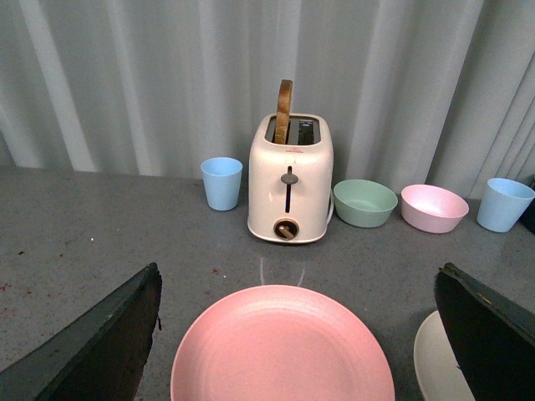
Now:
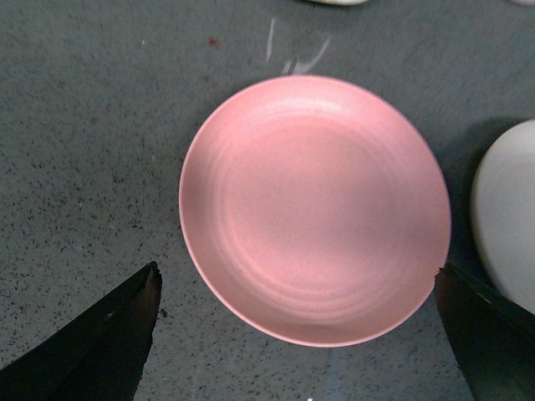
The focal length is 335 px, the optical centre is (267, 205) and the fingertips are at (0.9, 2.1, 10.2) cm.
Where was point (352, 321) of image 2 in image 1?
out of view
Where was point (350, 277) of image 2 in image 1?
out of view
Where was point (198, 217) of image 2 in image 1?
[186, 387]
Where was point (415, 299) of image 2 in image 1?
out of view
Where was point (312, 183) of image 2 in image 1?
[279, 361]
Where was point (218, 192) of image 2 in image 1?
[205, 369]
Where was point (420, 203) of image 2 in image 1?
[371, 375]
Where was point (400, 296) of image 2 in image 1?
out of view
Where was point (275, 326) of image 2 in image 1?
out of view
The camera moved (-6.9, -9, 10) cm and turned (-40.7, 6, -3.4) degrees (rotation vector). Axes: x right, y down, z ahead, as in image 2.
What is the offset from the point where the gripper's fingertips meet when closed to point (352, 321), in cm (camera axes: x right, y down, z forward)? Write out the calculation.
In image 1: out of view, so can't triangulate
Estimated depth ≈ 24.9 cm
Right of the camera = (x - centre x) · depth / focal length = (352 - 267) · 24.9 / 335 = 6.3 cm
Down from the camera = (y - centre y) · depth / focal length = (321 - 205) · 24.9 / 335 = 8.6 cm
Offset = (right, down, depth) - fingertips = (6.3, 8.6, 24.9) - (0.9, 2.1, 10.2) = (5.4, 6.5, 14.7) cm
Between the fingers? no
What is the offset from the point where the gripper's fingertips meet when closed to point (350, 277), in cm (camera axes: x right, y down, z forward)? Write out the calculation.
In image 1: out of view, so can't triangulate
Estimated depth ≈ 26.9 cm
Right of the camera = (x - centre x) · depth / focal length = (350 - 267) · 26.9 / 335 = 6.7 cm
Down from the camera = (y - centre y) · depth / focal length = (277 - 205) · 26.9 / 335 = 5.8 cm
Offset = (right, down, depth) - fingertips = (6.7, 5.8, 26.9) - (0.9, 2.1, 10.2) = (5.8, 3.7, 16.7) cm
Between the fingers? no
